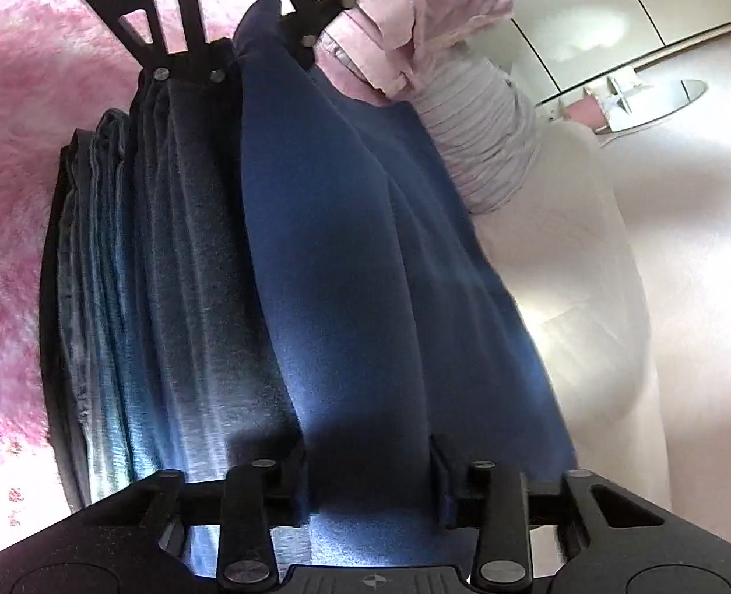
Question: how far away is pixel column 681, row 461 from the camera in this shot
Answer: ~0.41 m

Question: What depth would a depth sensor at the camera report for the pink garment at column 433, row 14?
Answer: ~0.66 m

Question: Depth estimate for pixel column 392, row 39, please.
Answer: ~0.65 m

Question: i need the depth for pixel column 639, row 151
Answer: ~1.04 m

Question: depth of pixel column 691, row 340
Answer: ~0.53 m

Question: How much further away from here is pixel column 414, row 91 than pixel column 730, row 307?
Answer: ~0.22 m

